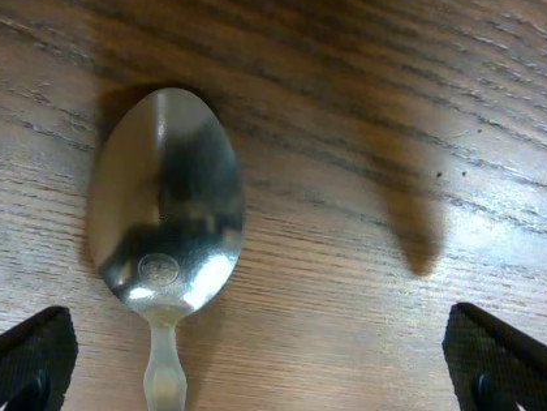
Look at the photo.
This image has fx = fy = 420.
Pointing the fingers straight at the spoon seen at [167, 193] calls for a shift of 0.01 metres to the left and 0.04 metres up.
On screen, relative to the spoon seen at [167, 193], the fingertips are lower.
